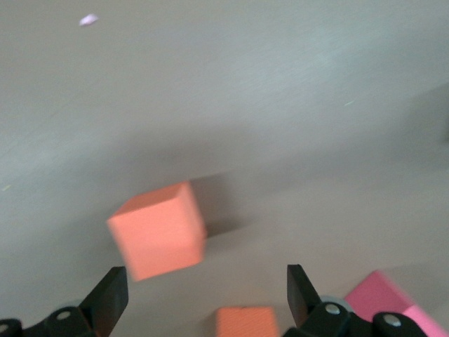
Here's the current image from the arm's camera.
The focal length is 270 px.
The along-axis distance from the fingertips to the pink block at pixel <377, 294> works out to 4.1 in.
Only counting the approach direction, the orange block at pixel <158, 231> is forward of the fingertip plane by 2.4 in.
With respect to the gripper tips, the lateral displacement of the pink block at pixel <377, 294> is 6.7 in right.
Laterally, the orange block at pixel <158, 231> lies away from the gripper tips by 1.8 in left.
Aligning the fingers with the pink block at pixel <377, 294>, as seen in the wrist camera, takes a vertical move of 3.2 in down.
